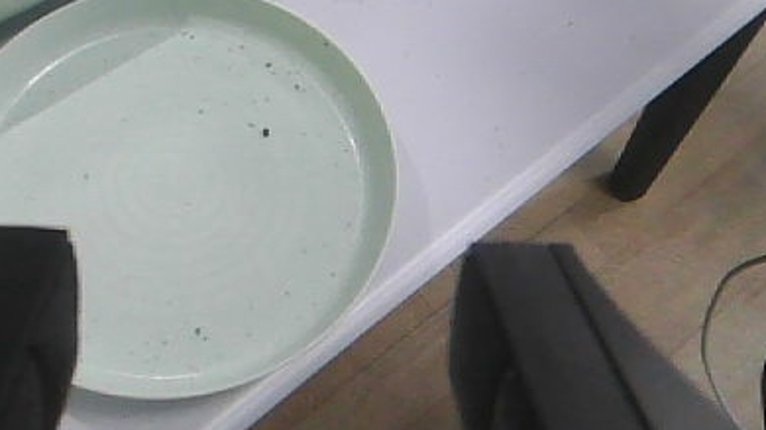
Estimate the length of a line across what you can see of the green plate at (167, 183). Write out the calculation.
Actual size ≈ 18.2 cm
Edges: (30, 26), (321, 337)
Size in pixels = sqrt((321 - 30)^2 + (337 - 26)^2) = 426 px
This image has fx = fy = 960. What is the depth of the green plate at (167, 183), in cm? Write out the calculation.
Distance from the camera = focal length * actual size / size in pixels = 960 * 18.2 / 426 = 41.0 cm
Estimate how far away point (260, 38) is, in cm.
44.0
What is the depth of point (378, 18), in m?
0.460
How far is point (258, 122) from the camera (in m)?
0.419
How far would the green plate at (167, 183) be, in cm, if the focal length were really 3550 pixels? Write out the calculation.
Distance from the camera = focal length * actual size / size in pixels = 3550 * 18.2 / 426 = 151.7 cm
